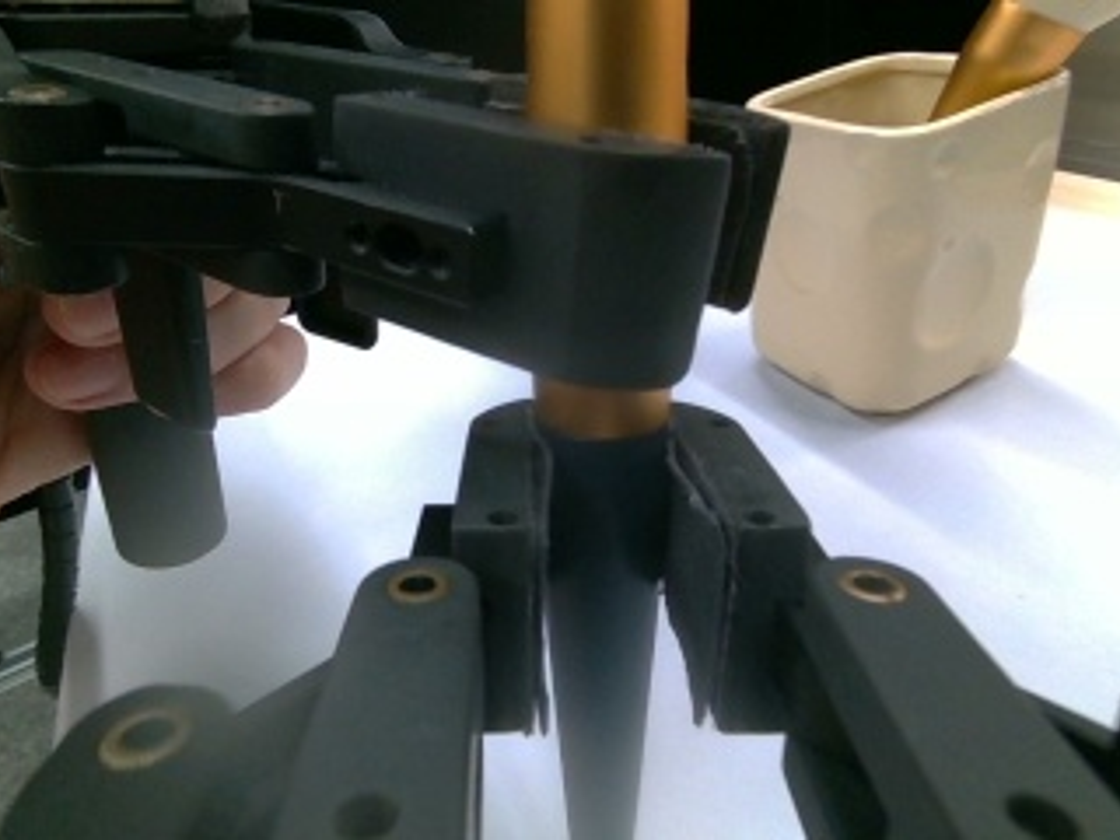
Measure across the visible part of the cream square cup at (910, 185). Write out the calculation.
Real span ≈ 13.6 cm
Endpoints: (910, 54), (910, 407)
Span in the image = 407 - 54 = 353 px
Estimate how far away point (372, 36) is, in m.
0.138
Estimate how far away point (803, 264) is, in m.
0.272
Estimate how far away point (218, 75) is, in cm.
12.5
